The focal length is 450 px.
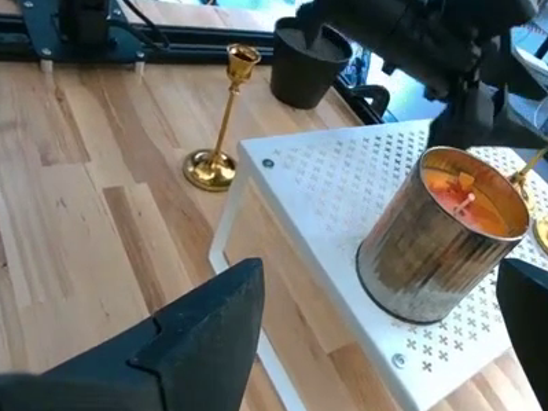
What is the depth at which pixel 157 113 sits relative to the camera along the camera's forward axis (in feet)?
1.948

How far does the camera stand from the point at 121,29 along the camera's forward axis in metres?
0.654

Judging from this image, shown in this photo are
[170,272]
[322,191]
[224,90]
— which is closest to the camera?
[322,191]

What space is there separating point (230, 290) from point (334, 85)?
2.374 feet

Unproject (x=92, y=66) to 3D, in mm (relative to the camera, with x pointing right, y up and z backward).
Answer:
(-232, 181, -621)

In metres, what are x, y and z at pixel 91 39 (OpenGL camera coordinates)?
(-0.229, 0.213, -0.607)

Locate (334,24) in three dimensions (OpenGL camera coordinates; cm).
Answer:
(4.6, 13.6, -32.7)

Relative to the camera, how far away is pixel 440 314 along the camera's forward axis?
0.902ft

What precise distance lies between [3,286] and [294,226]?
0.250 meters

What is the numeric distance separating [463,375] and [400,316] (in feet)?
0.172

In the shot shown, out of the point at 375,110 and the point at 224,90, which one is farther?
the point at 375,110

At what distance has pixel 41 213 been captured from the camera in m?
0.452

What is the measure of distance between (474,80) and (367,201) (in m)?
0.124

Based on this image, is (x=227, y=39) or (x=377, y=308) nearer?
(x=377, y=308)

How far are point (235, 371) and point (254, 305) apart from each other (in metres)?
0.015

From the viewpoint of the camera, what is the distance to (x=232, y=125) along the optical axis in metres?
0.621

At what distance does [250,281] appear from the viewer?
3.75 inches

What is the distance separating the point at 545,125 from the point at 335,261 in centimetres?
330.3

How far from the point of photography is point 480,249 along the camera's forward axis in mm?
227

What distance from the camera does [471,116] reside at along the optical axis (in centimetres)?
28.1

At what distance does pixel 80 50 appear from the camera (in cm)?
60.0

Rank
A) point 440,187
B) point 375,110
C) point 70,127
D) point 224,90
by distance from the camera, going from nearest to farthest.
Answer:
point 440,187 < point 70,127 < point 224,90 < point 375,110

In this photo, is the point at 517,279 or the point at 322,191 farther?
the point at 322,191
